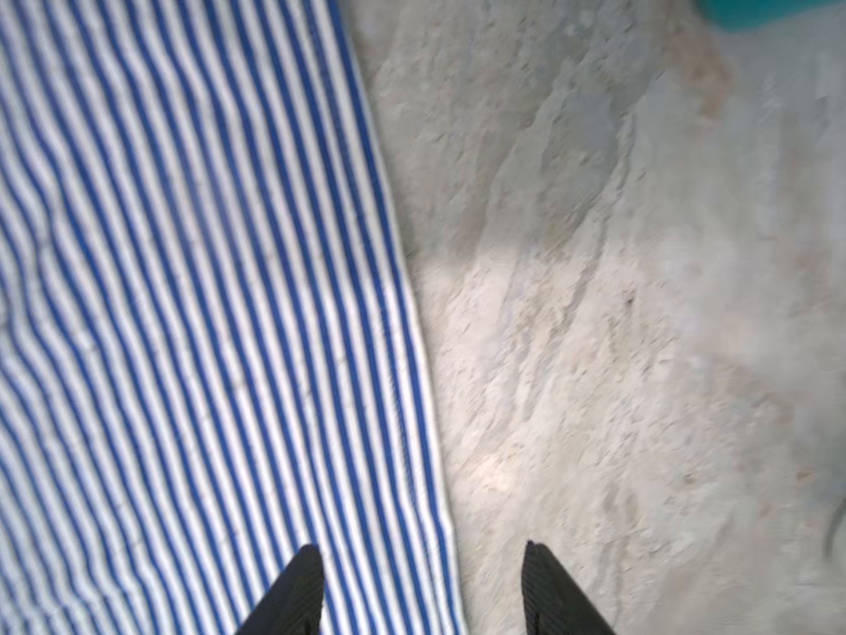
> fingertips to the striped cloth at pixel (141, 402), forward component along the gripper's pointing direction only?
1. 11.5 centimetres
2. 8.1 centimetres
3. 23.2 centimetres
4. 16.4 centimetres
2. 8.1 centimetres
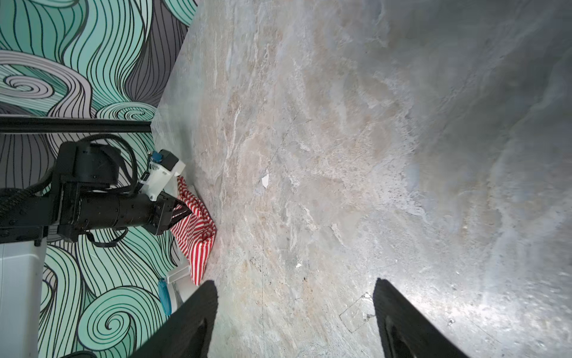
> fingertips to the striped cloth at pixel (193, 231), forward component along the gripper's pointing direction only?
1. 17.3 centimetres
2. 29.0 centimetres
2. 29.0 centimetres
